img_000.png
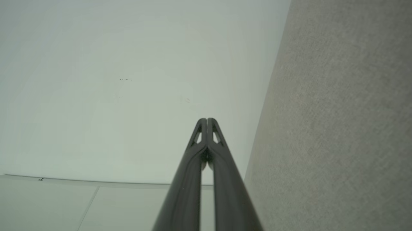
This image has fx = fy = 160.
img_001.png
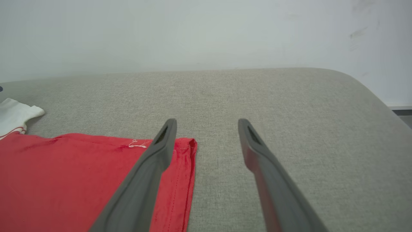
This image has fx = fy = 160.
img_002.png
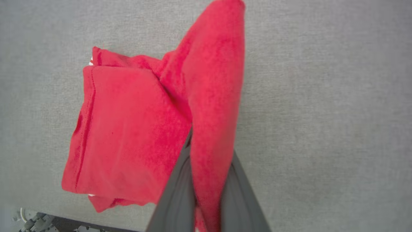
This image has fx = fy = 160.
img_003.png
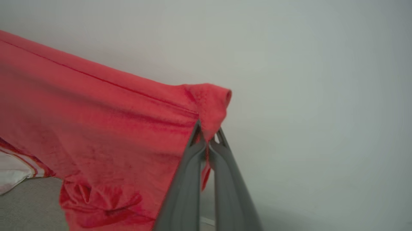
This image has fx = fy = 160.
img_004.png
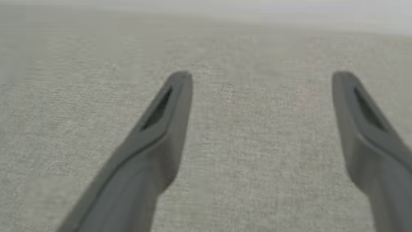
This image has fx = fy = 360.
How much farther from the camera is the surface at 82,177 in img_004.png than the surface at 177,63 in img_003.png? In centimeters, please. 4.8 cm.
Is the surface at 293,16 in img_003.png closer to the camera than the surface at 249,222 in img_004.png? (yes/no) Yes.
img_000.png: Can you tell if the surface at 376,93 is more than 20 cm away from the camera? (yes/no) No.
